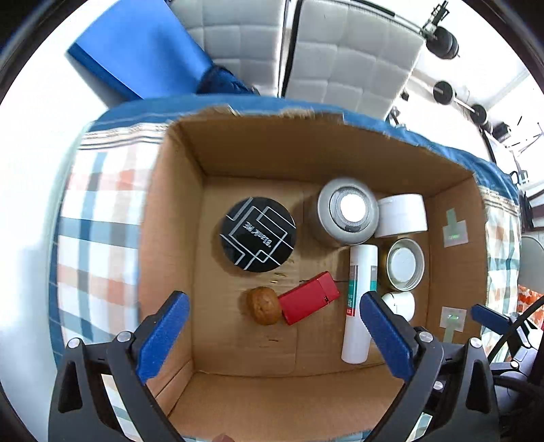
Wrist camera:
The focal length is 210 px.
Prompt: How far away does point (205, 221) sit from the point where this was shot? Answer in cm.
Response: approximately 24.3 centimeters

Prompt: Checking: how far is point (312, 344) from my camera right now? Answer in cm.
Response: approximately 23.0 centimeters

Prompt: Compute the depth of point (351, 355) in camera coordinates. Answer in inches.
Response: approximately 8.2 inches

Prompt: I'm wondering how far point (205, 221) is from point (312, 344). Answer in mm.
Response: approximately 202 millimeters

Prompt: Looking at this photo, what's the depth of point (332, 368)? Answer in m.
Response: approximately 0.224 meters

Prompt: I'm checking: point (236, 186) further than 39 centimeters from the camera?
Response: no

